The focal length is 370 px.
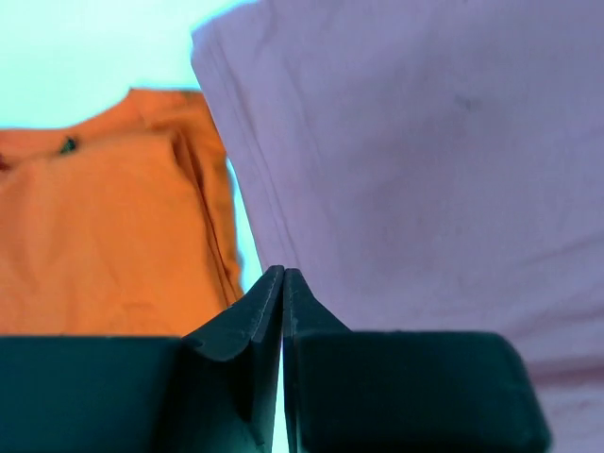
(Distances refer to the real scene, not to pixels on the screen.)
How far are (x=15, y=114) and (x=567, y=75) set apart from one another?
0.358 m

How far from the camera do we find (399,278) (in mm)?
244

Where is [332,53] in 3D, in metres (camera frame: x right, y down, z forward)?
(0.020, -0.103, 0.211)

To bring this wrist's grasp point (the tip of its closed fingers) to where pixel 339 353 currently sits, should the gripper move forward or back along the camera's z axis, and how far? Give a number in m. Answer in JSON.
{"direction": "back", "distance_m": 0.109}

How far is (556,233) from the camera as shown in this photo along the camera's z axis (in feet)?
0.696

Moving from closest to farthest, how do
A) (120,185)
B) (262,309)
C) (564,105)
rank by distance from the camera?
(262,309) → (564,105) → (120,185)

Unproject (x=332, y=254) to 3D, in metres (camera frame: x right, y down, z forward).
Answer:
(0.023, 0.015, 0.249)

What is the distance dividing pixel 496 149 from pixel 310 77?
0.114m

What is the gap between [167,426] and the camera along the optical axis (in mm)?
45

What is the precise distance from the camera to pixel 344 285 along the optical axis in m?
0.255

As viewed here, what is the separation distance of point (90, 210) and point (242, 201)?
10.7 centimetres

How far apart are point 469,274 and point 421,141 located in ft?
0.293

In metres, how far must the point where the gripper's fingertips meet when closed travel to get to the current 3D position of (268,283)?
0.030

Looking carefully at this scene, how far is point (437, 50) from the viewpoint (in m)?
0.198

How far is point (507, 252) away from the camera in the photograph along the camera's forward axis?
223 mm

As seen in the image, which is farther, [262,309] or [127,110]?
[127,110]

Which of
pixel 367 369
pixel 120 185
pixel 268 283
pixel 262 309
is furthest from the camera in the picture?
pixel 120 185

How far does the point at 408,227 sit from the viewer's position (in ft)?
0.762

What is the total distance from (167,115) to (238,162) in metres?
0.052

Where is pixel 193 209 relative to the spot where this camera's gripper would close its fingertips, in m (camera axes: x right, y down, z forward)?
(-0.060, -0.032, 0.082)

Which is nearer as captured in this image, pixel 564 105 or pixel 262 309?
pixel 262 309

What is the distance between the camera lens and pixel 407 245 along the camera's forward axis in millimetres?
236

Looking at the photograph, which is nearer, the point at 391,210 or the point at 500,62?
the point at 500,62

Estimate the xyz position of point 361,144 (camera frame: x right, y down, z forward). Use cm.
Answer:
(3.8, -5.3, 22.3)

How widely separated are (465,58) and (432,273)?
12.7cm

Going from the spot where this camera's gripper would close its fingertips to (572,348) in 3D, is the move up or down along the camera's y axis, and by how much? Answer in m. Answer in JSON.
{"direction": "down", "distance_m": 0.057}

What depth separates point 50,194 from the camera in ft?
0.855
